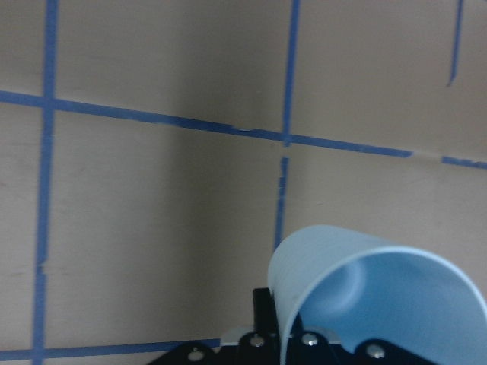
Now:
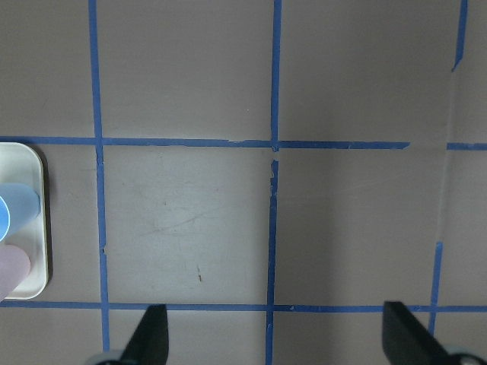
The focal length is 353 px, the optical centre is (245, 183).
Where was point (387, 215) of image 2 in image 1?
[389, 227]
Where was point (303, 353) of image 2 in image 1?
out of view
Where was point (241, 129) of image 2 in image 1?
[251, 115]
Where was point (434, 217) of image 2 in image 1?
[427, 231]
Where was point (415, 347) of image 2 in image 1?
on the gripper
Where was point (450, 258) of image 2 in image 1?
hidden
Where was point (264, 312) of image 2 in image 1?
hidden
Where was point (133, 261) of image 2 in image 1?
[86, 283]
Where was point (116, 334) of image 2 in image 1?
out of view
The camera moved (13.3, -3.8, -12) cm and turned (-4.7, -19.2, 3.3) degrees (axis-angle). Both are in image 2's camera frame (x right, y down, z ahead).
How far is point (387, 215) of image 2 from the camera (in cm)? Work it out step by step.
Same point in image 1: (389, 227)
Lens distortion: small
Corrected for the turn = (389, 227) rotated by (4.7, 19.2, -3.3) degrees = (557, 190)
Parallax in x = 557 - 387 = 170 px
Pixels from centre = 557 - 245 = 312 px
Depth = (focal length * move right - pixels from centre * move ahead) / parallax = (353 * 13.3 - 312 * (-12)) / 170 = (4694.9 - (-3744)) / 170 = 8438.9 / 170 = 49.6 cm
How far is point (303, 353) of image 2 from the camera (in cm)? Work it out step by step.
Same point in image 1: out of view, so can't triangulate
Depth ~ 53.1 cm
